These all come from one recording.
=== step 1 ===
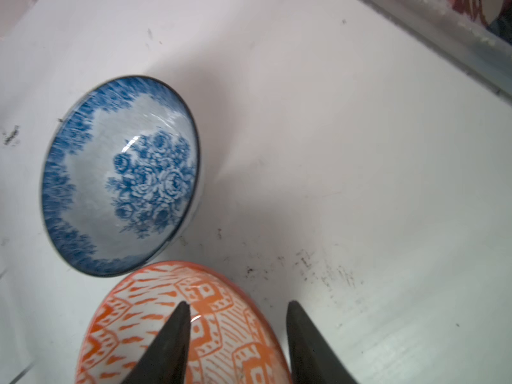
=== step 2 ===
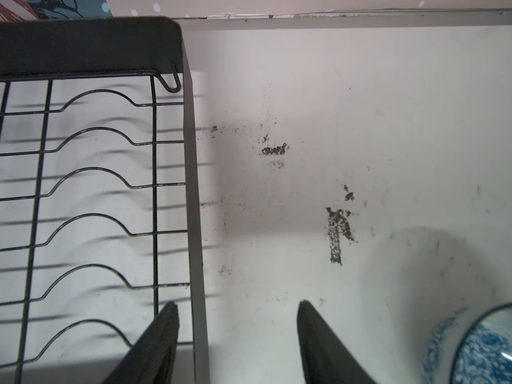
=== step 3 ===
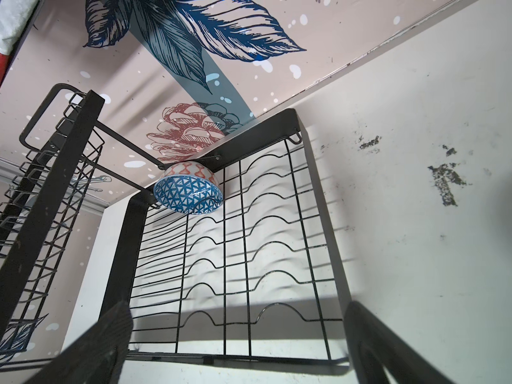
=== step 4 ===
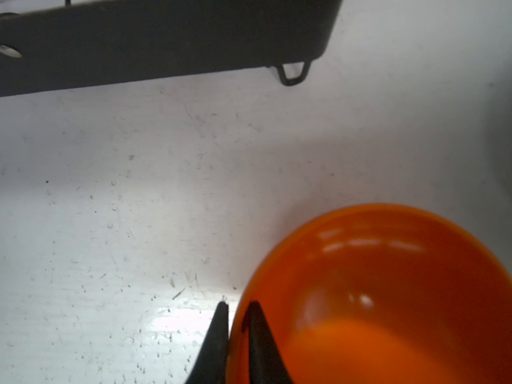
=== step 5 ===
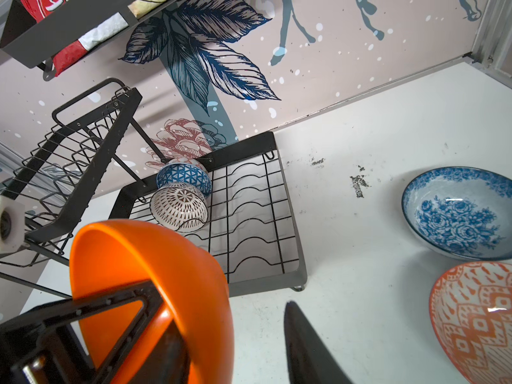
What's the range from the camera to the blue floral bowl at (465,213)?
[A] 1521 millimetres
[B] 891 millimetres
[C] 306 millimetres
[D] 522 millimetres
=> C
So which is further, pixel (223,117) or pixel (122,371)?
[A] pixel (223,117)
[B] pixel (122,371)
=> A
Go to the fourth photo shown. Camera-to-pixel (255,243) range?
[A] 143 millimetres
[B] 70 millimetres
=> A
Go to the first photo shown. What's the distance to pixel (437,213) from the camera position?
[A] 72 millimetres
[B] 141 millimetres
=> B
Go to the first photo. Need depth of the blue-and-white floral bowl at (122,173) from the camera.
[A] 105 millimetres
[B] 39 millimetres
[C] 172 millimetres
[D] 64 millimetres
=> C
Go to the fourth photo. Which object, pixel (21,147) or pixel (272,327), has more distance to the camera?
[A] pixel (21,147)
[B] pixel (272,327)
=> A
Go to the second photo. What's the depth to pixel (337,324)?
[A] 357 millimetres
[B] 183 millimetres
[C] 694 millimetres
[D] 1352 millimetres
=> B
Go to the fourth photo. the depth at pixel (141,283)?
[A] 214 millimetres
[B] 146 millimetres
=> B
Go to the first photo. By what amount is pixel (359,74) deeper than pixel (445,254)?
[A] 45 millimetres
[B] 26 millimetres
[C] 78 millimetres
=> B
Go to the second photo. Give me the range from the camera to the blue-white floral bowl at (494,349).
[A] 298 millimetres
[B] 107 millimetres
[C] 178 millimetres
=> C
